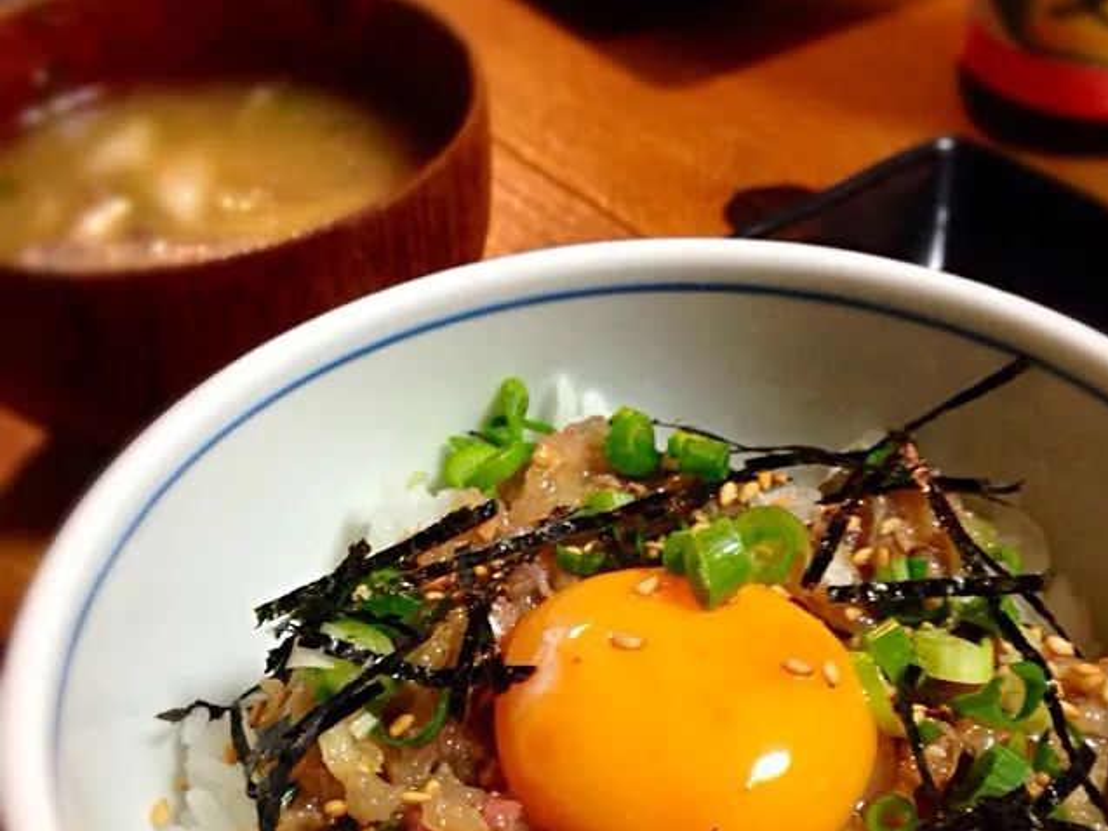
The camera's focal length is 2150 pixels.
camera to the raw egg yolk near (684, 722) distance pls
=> 23.8 centimeters
